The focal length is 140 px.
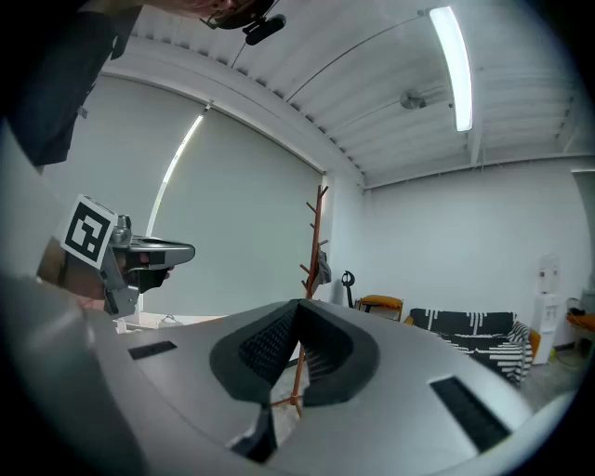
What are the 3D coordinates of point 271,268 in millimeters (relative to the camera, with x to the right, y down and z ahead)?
(-299, 413, 1615)

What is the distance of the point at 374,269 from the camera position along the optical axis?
2.457 m

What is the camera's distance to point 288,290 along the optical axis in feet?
5.724

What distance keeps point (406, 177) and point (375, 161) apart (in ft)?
2.190

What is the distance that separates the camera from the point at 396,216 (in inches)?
91.70

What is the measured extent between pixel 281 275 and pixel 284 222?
66.5 cm

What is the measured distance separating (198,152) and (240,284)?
142.8 cm

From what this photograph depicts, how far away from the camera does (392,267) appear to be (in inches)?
86.96

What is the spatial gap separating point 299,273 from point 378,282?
1596mm

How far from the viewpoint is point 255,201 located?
153.8 centimetres

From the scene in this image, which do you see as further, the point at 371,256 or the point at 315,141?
the point at 371,256

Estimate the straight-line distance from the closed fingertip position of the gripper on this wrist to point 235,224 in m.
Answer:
1.428

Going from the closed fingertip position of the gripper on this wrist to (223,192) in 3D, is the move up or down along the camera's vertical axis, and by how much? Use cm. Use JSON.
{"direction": "up", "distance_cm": 46.6}

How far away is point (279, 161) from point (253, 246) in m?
1.187

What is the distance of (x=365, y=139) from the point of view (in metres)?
1.841

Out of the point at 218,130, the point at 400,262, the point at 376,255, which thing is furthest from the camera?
the point at 376,255

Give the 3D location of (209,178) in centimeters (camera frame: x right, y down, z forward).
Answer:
(-87.6, -54.3, 122.4)

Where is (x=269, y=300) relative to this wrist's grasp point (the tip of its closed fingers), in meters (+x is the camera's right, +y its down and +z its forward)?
(-0.326, 0.748, 1.447)

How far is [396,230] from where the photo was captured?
7.509 ft

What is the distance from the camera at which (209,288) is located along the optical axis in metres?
1.167

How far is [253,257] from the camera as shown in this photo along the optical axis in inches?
58.32

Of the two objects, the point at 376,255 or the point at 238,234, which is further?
the point at 376,255

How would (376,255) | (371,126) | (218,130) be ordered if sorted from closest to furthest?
(218,130) < (371,126) < (376,255)

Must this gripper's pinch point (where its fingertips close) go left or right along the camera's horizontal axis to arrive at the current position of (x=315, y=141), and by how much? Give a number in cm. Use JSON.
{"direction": "right", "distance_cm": 27.5}

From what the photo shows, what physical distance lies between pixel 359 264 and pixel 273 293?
1633 mm

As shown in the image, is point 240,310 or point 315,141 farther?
point 315,141

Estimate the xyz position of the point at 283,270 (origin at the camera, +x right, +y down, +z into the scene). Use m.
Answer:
(-0.176, 0.460, 1.711)
